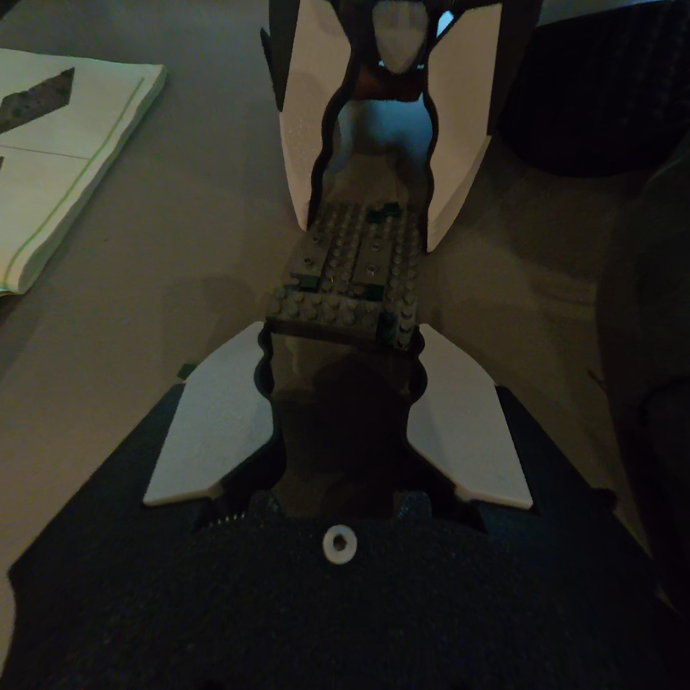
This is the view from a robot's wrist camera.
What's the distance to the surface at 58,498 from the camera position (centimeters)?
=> Around 13.3 cm
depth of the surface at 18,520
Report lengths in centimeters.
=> Around 13.1 cm
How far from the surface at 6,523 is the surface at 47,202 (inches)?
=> Around 7.2 in
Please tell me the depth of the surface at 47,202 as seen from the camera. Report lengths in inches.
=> Around 7.2 in
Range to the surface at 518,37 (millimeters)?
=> Around 112 mm
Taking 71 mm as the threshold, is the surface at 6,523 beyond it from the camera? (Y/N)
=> Y
